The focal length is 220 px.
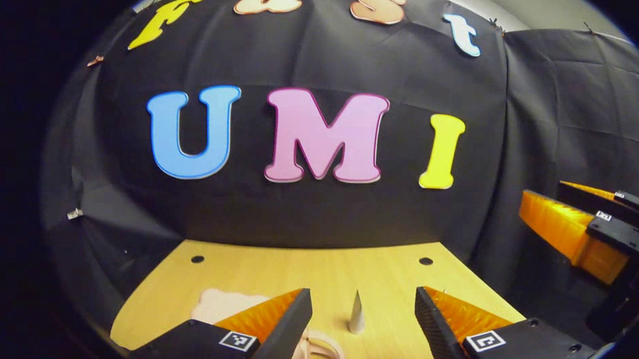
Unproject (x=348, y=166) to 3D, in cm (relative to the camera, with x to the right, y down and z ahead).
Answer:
(8.9, -4.7, 68.0)

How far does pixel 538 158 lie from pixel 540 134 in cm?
12.3

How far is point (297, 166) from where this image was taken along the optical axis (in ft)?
2.204

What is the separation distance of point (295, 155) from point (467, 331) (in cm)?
64.3

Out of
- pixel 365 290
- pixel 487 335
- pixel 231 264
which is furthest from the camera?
pixel 231 264

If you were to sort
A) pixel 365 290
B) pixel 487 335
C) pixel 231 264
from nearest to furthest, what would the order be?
pixel 487 335 → pixel 365 290 → pixel 231 264

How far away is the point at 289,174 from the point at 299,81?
324mm

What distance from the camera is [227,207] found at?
725mm

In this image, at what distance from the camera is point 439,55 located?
0.592 metres

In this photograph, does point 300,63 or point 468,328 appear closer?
point 468,328

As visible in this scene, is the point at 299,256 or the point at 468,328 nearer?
the point at 468,328

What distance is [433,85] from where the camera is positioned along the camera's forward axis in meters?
0.616

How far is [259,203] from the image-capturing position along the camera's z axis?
2.366 ft

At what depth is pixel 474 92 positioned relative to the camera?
62.3cm

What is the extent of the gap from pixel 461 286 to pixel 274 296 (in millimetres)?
599

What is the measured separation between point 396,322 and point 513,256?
2.229ft

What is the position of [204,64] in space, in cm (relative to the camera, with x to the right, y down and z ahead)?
(-40.6, -42.7, 55.3)

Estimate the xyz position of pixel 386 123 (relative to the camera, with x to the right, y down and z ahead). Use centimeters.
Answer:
(20.7, -20.7, 64.6)

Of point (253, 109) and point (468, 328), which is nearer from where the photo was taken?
point (468, 328)

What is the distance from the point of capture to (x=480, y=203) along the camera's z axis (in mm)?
745

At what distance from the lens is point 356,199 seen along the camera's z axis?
28.59 inches

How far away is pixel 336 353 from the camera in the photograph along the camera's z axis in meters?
0.331

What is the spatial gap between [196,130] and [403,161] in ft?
2.262
